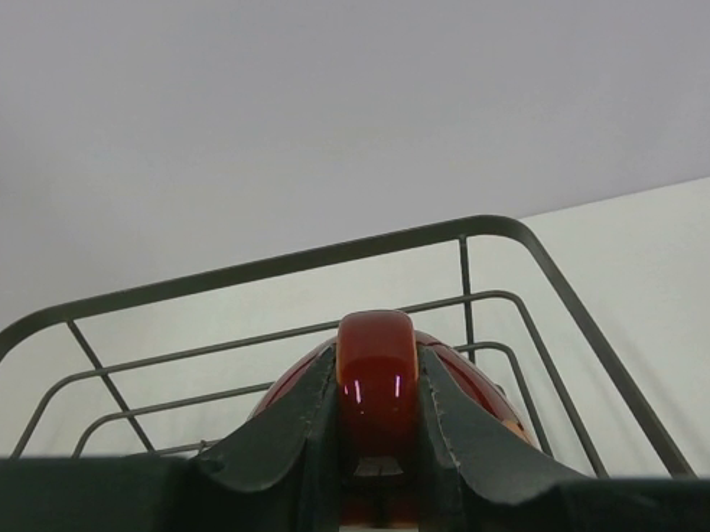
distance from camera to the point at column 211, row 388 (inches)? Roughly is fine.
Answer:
14 inches
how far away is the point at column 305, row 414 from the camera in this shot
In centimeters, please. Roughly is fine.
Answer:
10 centimeters
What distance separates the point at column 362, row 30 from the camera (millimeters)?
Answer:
378 millimeters
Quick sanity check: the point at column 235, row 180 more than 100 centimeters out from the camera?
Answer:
No
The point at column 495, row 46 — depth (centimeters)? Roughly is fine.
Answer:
39 centimeters
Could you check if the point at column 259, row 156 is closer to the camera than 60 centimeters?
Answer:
Yes
